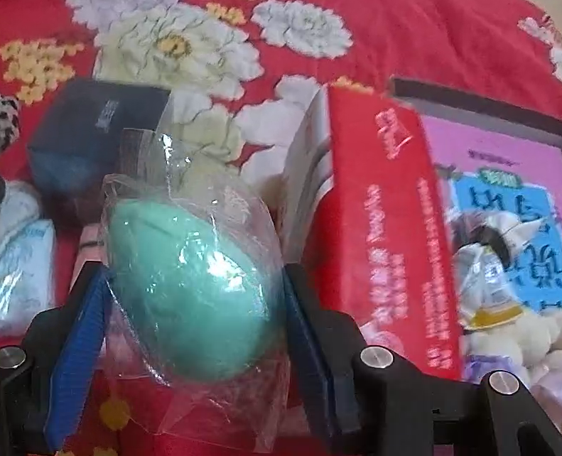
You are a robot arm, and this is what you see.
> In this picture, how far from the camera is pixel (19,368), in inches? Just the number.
2.7
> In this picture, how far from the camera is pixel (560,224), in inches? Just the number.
13.2
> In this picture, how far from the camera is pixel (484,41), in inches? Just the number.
18.3
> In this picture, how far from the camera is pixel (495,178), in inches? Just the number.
13.7
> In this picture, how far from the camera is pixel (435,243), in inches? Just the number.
7.9
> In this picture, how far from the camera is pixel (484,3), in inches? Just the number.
21.3
